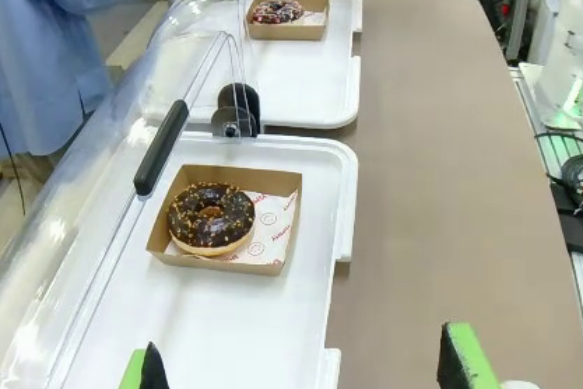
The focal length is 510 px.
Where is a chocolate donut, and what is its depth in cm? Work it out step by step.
Position in the image: (211, 213)
Endpoints: (168, 219), (253, 219)
Apparent span = 253 − 168 = 85 px
Physical span ≈ 9.2 cm
Depth = focal length × physical span / apparent span = 510 × 9.2 / 85 = 55.2 cm
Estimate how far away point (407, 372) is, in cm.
44.4
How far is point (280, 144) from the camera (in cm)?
63.0
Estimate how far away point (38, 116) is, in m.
0.78
